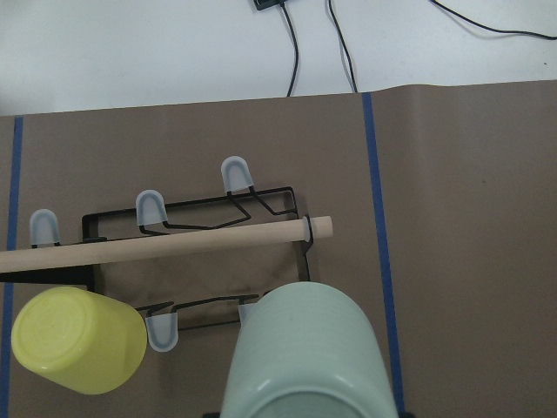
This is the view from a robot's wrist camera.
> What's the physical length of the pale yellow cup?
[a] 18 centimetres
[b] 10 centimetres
b
